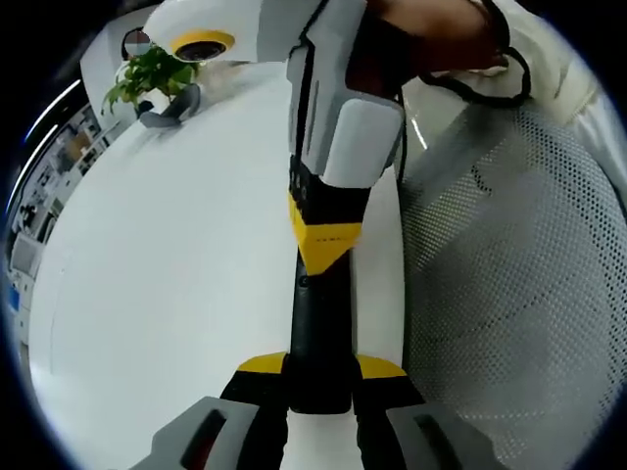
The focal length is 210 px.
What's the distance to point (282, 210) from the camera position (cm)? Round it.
18 centimeters
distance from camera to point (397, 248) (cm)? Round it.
16 centimeters
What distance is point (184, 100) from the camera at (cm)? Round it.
33 centimeters
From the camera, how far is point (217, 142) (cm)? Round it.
26 centimeters
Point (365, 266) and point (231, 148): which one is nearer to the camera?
point (365, 266)
